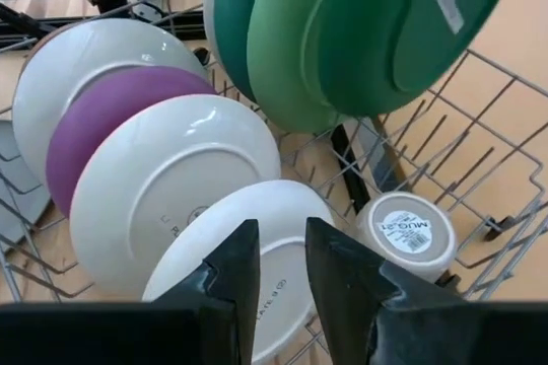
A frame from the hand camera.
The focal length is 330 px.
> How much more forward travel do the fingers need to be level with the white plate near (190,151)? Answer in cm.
Roughly 16.0 centimetres
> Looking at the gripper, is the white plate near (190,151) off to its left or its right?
Left
